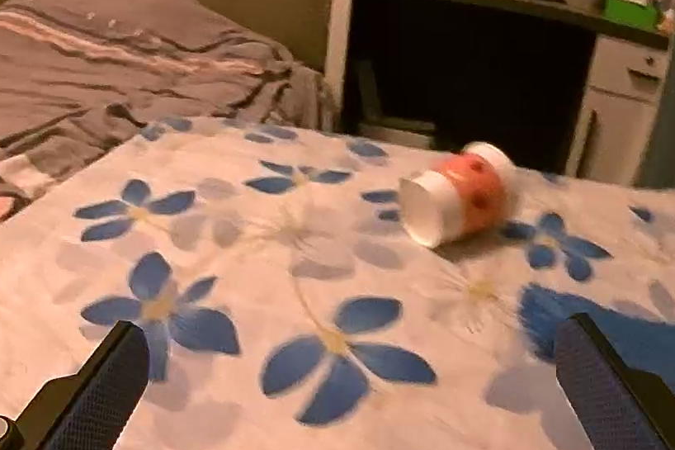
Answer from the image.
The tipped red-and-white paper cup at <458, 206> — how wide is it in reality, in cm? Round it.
About 7 cm.

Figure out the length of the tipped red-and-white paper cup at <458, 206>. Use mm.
104 mm, roughly.

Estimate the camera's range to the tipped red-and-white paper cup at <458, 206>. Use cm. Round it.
The camera is 38 cm from the tipped red-and-white paper cup at <458, 206>.

